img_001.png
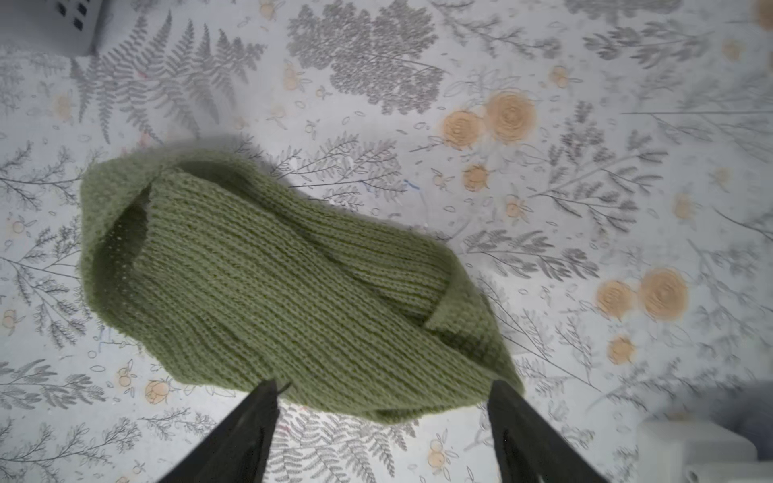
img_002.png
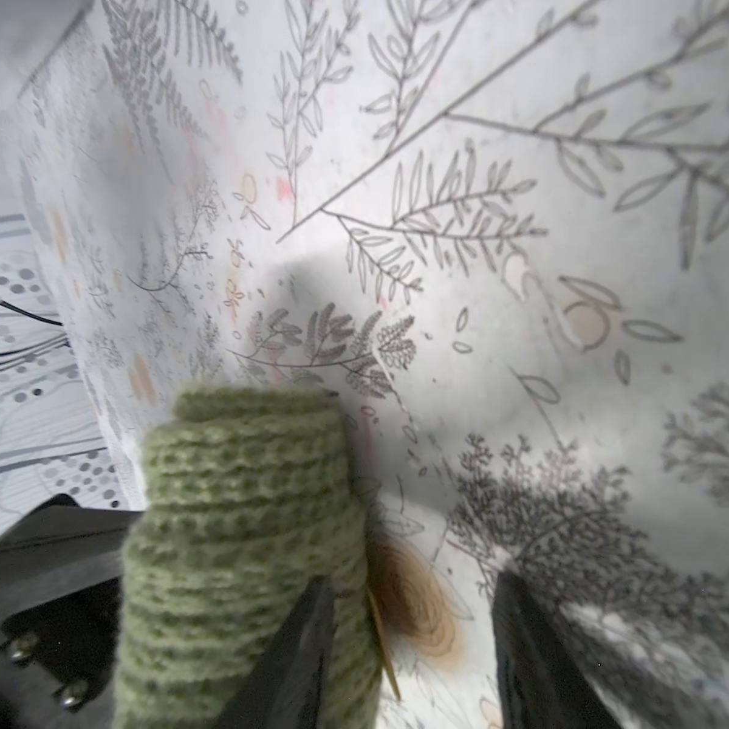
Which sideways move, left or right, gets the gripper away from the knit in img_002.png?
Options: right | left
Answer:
right
